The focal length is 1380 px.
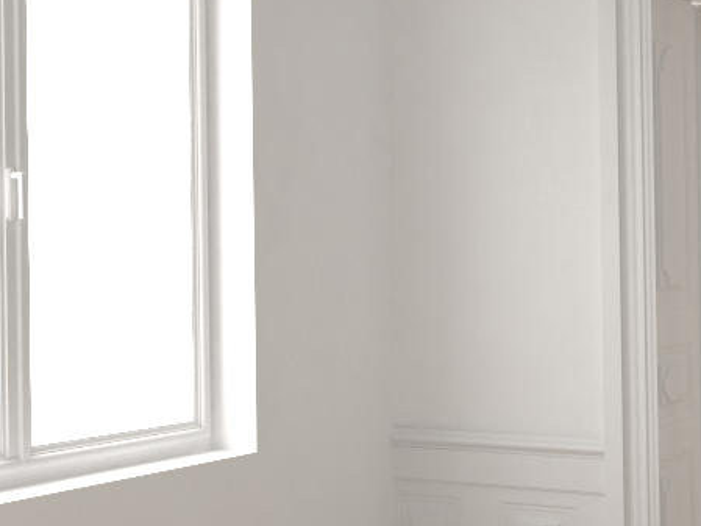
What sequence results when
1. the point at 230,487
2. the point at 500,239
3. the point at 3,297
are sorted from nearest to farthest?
the point at 3,297 < the point at 230,487 < the point at 500,239

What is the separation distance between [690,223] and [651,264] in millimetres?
517

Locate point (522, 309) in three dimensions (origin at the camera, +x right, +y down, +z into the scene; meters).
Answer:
(0.62, 0.17, 5.01)

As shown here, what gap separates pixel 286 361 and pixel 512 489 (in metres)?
1.00

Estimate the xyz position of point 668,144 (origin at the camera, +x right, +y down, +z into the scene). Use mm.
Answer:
(1145, -427, 4949)

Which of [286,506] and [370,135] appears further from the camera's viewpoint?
[370,135]

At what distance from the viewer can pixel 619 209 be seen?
187 inches

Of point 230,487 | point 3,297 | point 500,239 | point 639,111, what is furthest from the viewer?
point 500,239

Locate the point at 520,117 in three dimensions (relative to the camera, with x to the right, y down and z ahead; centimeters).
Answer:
(62, -53, 501)

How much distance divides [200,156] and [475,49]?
118 cm

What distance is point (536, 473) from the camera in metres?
4.95

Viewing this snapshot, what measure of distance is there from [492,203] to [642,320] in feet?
2.35

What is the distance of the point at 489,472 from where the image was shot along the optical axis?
505 cm

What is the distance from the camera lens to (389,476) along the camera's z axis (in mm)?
5255

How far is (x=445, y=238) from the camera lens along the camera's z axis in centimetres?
518

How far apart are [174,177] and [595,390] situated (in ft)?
5.40

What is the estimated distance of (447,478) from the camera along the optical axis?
16.9ft

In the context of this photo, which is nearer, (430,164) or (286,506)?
(286,506)

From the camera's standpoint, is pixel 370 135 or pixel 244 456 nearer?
pixel 244 456

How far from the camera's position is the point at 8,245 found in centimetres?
387

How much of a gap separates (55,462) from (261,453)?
80 cm

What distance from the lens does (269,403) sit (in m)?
4.61

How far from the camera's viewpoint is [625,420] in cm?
477
